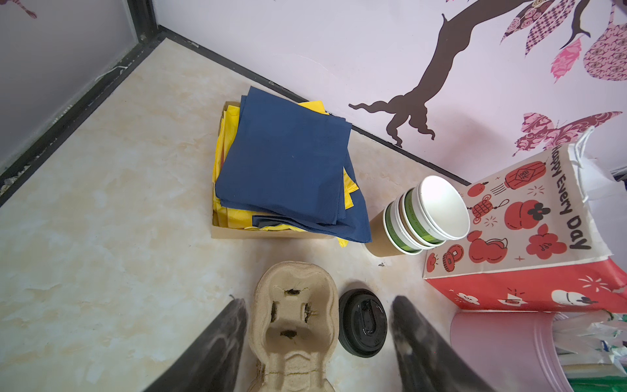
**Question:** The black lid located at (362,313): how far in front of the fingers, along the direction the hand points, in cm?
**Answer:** around 16.0 centimeters

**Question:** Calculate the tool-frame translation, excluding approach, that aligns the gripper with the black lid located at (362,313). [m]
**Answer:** right 0.074 meters and down 0.230 meters

